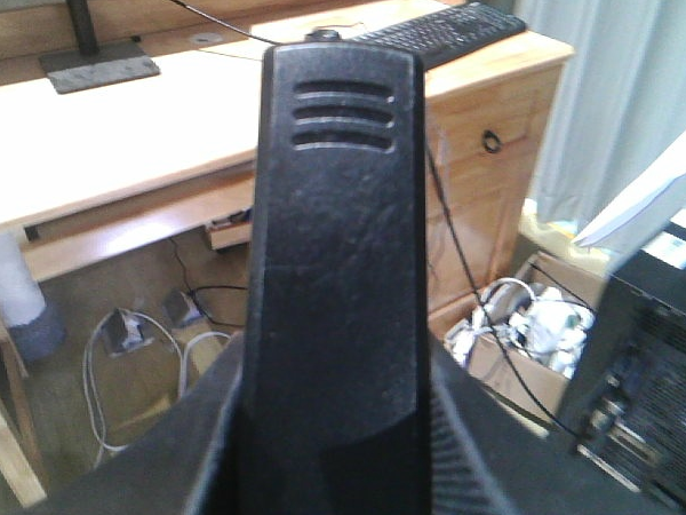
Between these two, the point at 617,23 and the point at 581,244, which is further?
the point at 617,23

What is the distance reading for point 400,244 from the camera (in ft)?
0.339

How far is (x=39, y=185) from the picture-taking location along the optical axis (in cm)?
67.6

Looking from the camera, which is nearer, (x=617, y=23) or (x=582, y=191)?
(x=617, y=23)

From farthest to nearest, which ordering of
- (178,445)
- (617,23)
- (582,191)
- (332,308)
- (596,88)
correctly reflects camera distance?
(582,191)
(596,88)
(617,23)
(332,308)
(178,445)

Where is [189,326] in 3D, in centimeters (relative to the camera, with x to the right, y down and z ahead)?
(-40.8, 18.3, 149.6)

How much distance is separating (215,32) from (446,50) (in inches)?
18.34

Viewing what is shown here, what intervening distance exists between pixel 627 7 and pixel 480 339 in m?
0.877

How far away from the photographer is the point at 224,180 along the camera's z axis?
0.789 m

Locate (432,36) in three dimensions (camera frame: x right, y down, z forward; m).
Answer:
(0.169, -0.419, 1.048)

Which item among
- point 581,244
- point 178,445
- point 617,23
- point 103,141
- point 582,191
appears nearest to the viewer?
point 178,445

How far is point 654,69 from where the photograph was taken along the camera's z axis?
135.0cm

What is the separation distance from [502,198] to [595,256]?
0.629 m

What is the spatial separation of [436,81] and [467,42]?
155mm

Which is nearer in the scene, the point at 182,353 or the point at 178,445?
the point at 178,445

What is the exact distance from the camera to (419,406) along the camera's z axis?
98 mm

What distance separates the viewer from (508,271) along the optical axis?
4.883 ft

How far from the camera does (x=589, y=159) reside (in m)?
1.616

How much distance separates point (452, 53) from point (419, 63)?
0.977 metres

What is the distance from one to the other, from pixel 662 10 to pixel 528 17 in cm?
38.1

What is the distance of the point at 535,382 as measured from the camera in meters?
1.229

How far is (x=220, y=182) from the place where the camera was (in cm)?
78.6

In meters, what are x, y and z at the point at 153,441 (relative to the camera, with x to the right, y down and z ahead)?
(-0.025, 0.025, 0.077)
